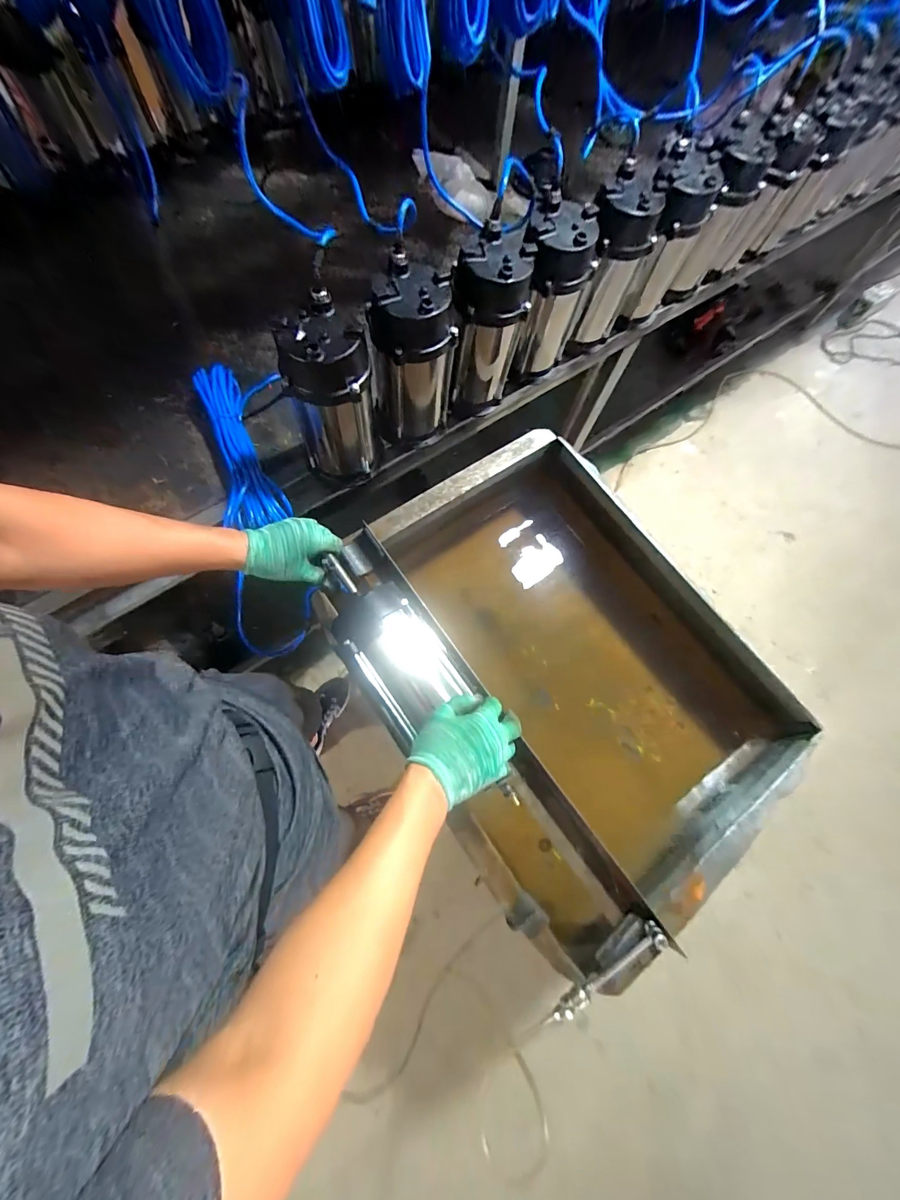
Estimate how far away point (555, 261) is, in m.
0.70
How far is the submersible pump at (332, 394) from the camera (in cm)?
63.9
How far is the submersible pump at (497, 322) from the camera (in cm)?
71.8
